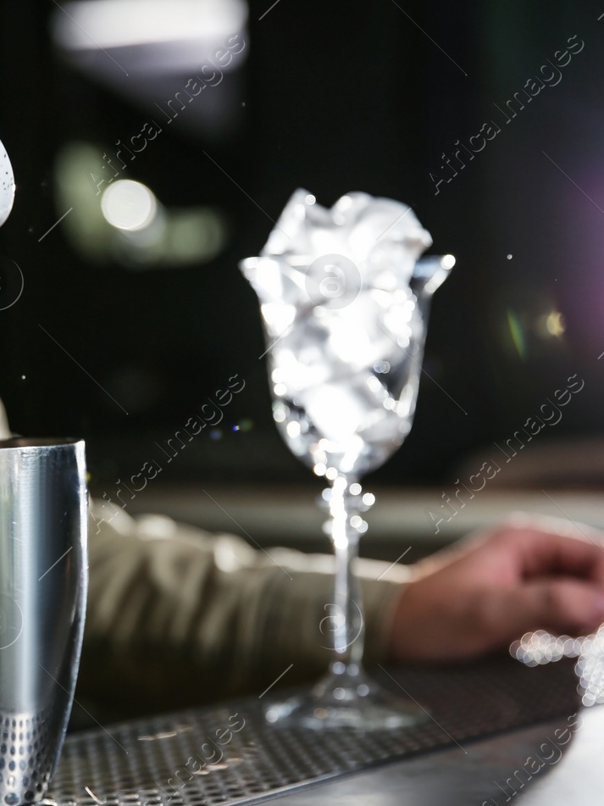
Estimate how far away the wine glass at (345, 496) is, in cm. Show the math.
Opposite edges: (424, 260), (396, 729)
Actual size ≈ 30.1 cm
Size in pixels = √((424 − 396)² + (729 − 260)²) = 470 px
Focal length ≈ 1190 px
Distance from the camera = focal length × actual size / size in pixels = 1190 × 30.1 / 470 = 76.2 cm
